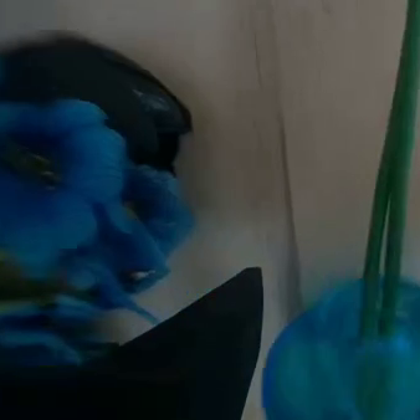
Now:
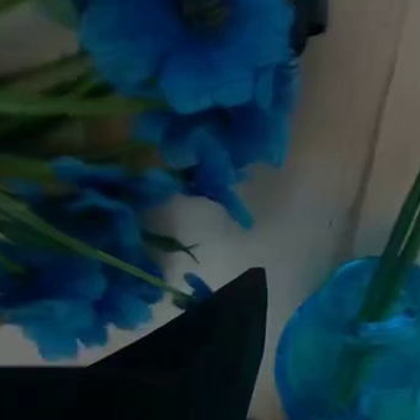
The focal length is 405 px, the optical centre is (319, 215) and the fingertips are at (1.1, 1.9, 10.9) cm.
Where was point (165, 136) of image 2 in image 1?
[58, 267]
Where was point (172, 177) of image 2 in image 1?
[78, 299]
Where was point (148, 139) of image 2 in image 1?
[37, 277]
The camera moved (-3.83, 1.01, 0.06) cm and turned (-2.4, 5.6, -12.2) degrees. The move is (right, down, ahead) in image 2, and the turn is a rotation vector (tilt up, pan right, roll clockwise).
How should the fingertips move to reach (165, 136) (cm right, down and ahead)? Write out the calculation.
Match in image 1: (58, 267)
Lens distortion: small
Without the rotation = (58, 267) rotated by (2.4, -5.6, 12.2) degrees = (-5, 188)
Disparity in x = -5 - 165 = -170 px
Pixels from centre = -5 - 319 = -324 px
Depth = (focal length * move right - pixels from centre * move ahead) / disparity = (405 * (-3.83) - (-324) * 0.06) / (-170) = (-1551.15 - (-19.44)) / (-170) = -1531.71 / (-170) = 9.0 cm
Right of the camera = (x - centre x) * depth / focal length = (165 - 319) * 9.0 / 405 = -3.4 cm
Down from the camera = (y - centre y) * depth / focal length = (136 - 215) * 9.0 / 405 = -1.8 cm
Offset = (right, down, depth) - fingertips = (-3.4, -1.8, 9.0) - (1.1, 1.9, 10.9) = (-4.5, -3.7, -1.9) cm
If I closed now, would that point be between the fingertips? no
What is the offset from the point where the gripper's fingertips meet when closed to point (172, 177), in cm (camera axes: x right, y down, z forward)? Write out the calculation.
Match in image 1: (78, 299)
Lens distortion: small
Without the rotation = (78, 299) rotated by (2.4, -5.6, 12.2) degrees = (11, 226)
Disparity in x = 11 - 172 = -161 px
Pixels from centre = 11 - 319 = -308 px
Depth = (focal length * move right - pixels from centre * move ahead) / disparity = (405 * (-3.83) - (-308) * 0.06) / (-161) = (-1551.15 - (-18.48)) / (-161) = -1532.67 / (-161) = 9.5 cm
Right of the camera = (x - centre x) * depth / focal length = (172 - 319) * 9.5 / 405 = -3.4 cm
Down from the camera = (y - centre y) * depth / focal length = (177 - 215) * 9.5 / 405 = -0.9 cm
Offset = (right, down, depth) - fingertips = (-3.4, -0.9, 9.5) - (1.1, 1.9, 10.9) = (-4.5, -2.8, -1.4) cm
If I closed now, would that point be between the fingertips? no
